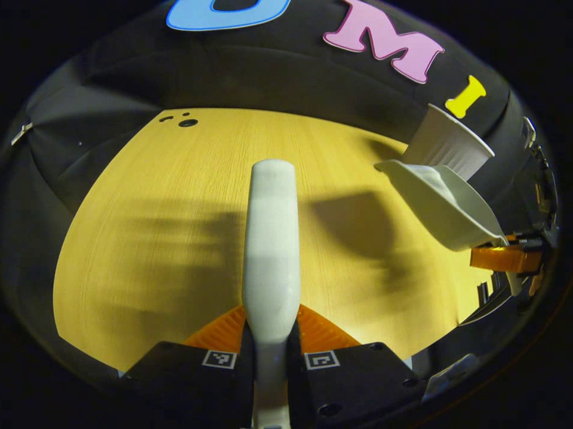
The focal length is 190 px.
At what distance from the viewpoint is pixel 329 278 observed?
0.225 m

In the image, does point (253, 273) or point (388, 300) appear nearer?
point (253, 273)

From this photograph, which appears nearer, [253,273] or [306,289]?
[253,273]

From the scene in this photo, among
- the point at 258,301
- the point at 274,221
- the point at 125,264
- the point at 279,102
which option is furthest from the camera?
the point at 279,102

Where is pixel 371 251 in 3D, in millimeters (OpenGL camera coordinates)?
(130, -62, -264)

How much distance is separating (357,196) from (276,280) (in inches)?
10.94

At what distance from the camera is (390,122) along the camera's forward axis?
1.721 feet

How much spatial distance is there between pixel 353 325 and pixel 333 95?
24.23 inches

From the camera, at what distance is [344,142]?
0.462 m

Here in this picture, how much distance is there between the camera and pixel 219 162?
0.314 metres

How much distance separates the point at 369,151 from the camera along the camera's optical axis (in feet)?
1.519

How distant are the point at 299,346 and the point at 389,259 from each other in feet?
0.786

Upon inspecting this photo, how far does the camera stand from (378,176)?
15.42 inches

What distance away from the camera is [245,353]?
2.76 inches

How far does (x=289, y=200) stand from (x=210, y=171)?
0.220 meters

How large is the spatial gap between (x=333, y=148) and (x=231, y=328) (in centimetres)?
44.3

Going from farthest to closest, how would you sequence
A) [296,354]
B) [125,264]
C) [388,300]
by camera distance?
[388,300], [125,264], [296,354]

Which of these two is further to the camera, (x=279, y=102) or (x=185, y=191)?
(x=279, y=102)

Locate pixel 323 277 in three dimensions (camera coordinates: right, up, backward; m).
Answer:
(0.048, -0.090, -0.224)

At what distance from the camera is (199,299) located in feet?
0.568

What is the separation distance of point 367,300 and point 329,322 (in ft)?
0.475

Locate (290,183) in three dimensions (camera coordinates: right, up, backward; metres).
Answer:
(0.003, 0.026, -0.139)

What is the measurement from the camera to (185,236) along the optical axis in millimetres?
216
